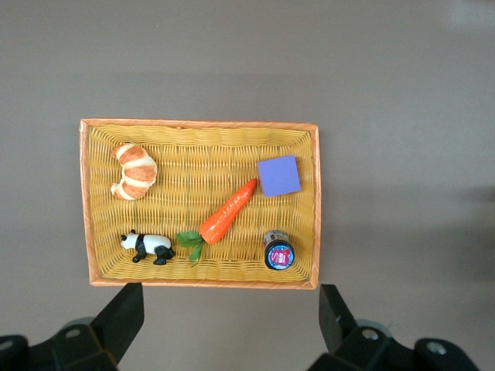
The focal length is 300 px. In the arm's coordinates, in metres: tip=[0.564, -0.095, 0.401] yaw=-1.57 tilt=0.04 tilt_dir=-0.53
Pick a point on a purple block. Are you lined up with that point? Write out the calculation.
Purple block: at (279, 175)
Spot straight below the gripper: (240, 211)
Error right in the picture ≈ 0.066 m
Error up in the picture ≈ 0.065 m
Picture right, in the arm's axes = (cos(yaw), sin(yaw)) = (cos(-1.57), sin(-1.57)) = (0.001, -1.000)
Picture up, in the arm's axes = (-sin(yaw), cos(yaw)) = (1.000, 0.001)
Move = error right × picture right + error up × picture up = 0.066 × (0.001, -1.000) + 0.065 × (1.000, 0.001) = (0.065, -0.066) m
Goal = tip + move = (0.564, -0.095) + (0.065, -0.066) = (0.629, -0.161) m
Distance to move = √(0.065² + (-0.066)²) = 0.093 m
Lined up (within 0.02 m)? 0.093 ≥ 0.02, so no
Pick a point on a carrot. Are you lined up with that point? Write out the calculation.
Carrot: at (217, 224)
Spot straight below the gripper: (240, 211)
Error right in the picture ≈ -0.040 m
Error up in the picture ≈ -0.019 m
Picture right, in the arm's axes = (cos(yaw), sin(yaw)) = (cos(-1.57), sin(-1.57)) = (0.001, -1.000)
Picture up, in the arm's axes = (-sin(yaw), cos(yaw)) = (1.000, 0.001)
Move = error right × picture right + error up × picture up = -0.040 × (0.001, -1.000) + (-0.019) × (1.000, 0.001) = (-0.019, 0.040) m
Goal = tip + move = (0.564, -0.095) + (-0.019, 0.040) = (0.545, -0.055) m
Distance to move = √((-0.019)² + 0.040²) = 0.044 m
Lined up (within 0.02 m)? 0.044 ≥ 0.02, so no
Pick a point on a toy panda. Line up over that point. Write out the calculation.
Toy panda: at (147, 243)
Spot straight below the gripper: (240, 211)
Error right in the picture ≈ -0.168 m
Error up in the picture ≈ -0.052 m
Picture right, in the arm's axes = (cos(yaw), sin(yaw)) = (cos(-1.57), sin(-1.57)) = (0.001, -1.000)
Picture up, in the arm's axes = (-sin(yaw), cos(yaw)) = (1.000, 0.001)
Move = error right × picture right + error up × picture up = -0.168 × (0.001, -1.000) + (-0.052) × (1.000, 0.001) = (-0.052, 0.168) m
Goal = tip + move = (0.564, -0.095) + (-0.052, 0.168) = (0.512, 0.073) m
Distance to move = √((-0.052)² + 0.168²) = 0.176 m
Lined up already (within 0.02 m)? 0.176 ≥ 0.02, so no
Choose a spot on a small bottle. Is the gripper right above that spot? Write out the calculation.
Small bottle: at (279, 251)
Spot straight below the gripper: (240, 211)
Error right in the picture ≈ 0.062 m
Error up in the picture ≈ -0.057 m
Picture right, in the arm's axes = (cos(yaw), sin(yaw)) = (cos(-1.57), sin(-1.57)) = (0.001, -1.000)
Picture up, in the arm's axes = (-sin(yaw), cos(yaw)) = (1.000, 0.001)
Move = error right × picture right + error up × picture up = 0.062 × (0.001, -1.000) + (-0.057) × (1.000, 0.001) = (-0.057, -0.062) m
Goal = tip + move = (0.564, -0.095) + (-0.057, -0.062) = (0.507, -0.157) m
Distance to move = √((-0.057)² + (-0.062)²) = 0.084 m
Lined up (within 0.02 m)? 0.084 ≥ 0.02, so no
